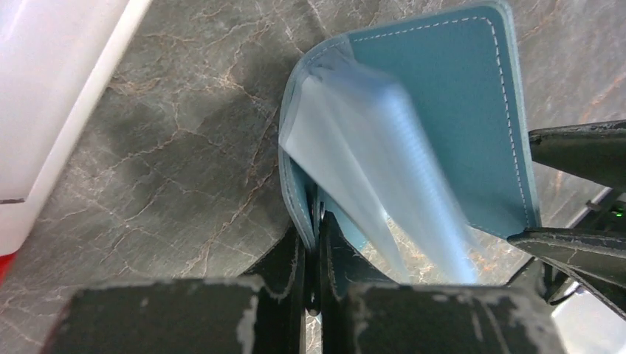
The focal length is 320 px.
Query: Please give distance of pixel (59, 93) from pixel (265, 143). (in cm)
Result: 7.6
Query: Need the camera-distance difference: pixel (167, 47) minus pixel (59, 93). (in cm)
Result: 3.8
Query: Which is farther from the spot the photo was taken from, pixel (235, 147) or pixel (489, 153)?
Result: pixel (235, 147)
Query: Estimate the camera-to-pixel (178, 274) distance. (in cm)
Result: 13.7
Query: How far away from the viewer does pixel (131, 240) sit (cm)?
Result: 12.4
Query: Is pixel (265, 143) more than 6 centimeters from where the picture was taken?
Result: Yes
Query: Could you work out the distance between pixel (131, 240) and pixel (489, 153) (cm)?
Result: 13.7
